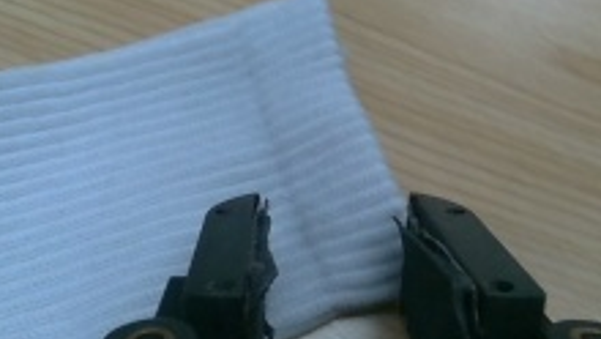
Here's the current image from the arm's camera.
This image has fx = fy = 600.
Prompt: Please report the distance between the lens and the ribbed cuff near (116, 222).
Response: Roughly 0.102 metres from the viewpoint.

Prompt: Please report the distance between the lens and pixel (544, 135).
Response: Roughly 0.134 metres from the viewpoint.

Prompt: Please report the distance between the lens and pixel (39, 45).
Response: Roughly 0.139 metres from the viewpoint.

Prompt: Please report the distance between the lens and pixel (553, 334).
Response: Roughly 0.069 metres from the viewpoint.

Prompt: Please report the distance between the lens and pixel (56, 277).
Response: Roughly 0.100 metres from the viewpoint.

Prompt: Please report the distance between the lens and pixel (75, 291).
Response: Roughly 0.099 metres from the viewpoint.

